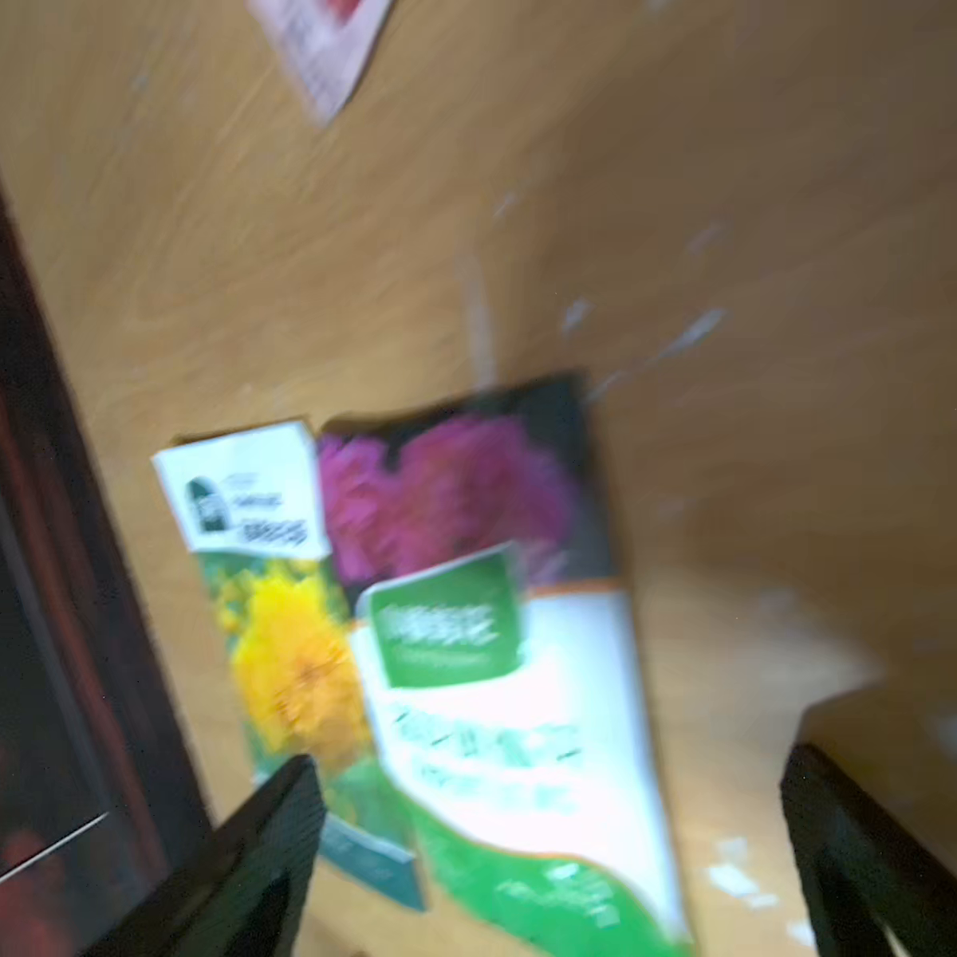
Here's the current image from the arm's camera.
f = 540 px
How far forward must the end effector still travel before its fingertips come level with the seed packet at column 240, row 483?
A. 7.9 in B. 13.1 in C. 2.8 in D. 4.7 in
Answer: D
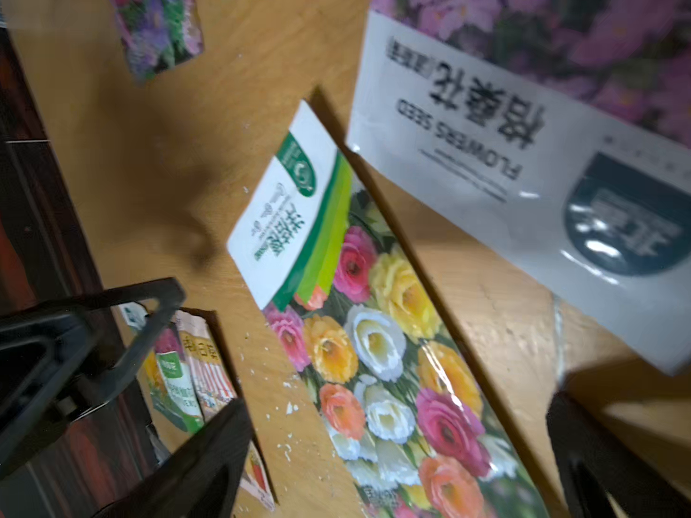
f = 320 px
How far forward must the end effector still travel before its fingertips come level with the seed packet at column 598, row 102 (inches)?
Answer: 0.5 in
